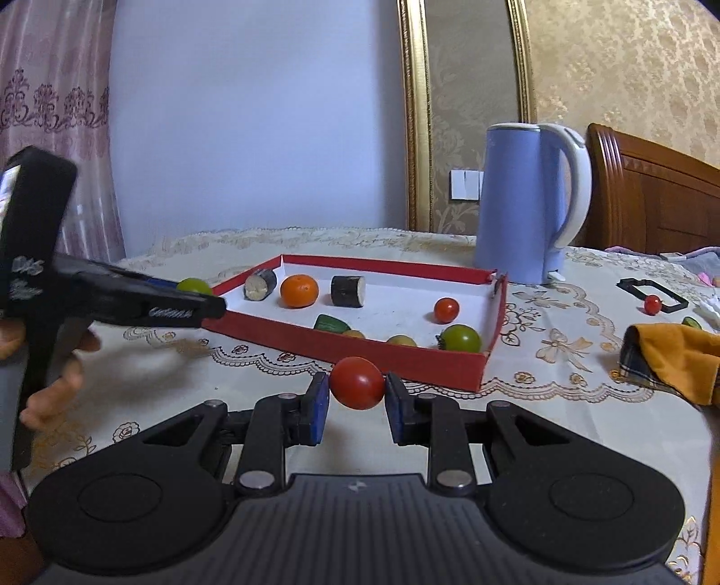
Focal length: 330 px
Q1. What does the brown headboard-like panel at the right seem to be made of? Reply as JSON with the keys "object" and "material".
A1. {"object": "brown headboard-like panel", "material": "wood"}

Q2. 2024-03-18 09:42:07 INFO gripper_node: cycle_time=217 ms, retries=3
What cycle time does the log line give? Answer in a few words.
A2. 217 ms

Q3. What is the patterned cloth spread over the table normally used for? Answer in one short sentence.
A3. It is normally used to cover and protect a table and make it look nicer.

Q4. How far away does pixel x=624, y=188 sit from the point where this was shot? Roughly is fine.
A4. Pixel x=624, y=188 sits about 31 inches away.

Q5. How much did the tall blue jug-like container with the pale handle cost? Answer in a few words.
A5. Can't tell from the photo.

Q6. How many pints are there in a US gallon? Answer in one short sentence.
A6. There are 8 US pints in a US gallon.

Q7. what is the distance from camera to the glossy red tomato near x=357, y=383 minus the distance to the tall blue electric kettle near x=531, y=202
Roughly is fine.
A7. Estimated -11 inches.

